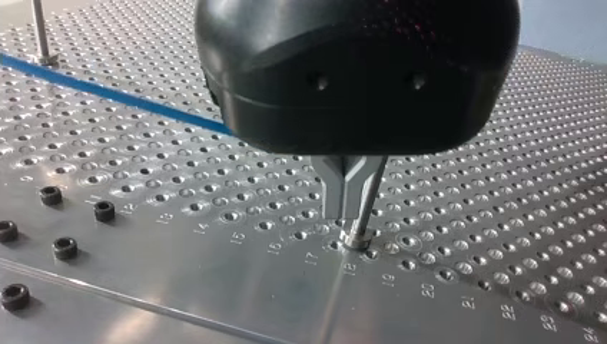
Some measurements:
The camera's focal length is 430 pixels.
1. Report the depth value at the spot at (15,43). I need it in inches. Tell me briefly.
The distance from the camera to the spot at (15,43) is 15.2 in.
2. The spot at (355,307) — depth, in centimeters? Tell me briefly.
The spot at (355,307) has a depth from the camera of 20.4 cm.
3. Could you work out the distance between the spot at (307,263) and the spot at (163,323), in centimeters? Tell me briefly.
Between the spot at (307,263) and the spot at (163,323), the distance is 7.5 cm.
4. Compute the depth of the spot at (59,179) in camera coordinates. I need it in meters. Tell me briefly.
From the viewpoint of this photo, the spot at (59,179) is 0.243 m away.
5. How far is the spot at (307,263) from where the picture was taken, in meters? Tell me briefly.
The distance between the lens and the spot at (307,263) is 0.222 m.
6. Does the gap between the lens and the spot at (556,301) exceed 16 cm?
Yes.
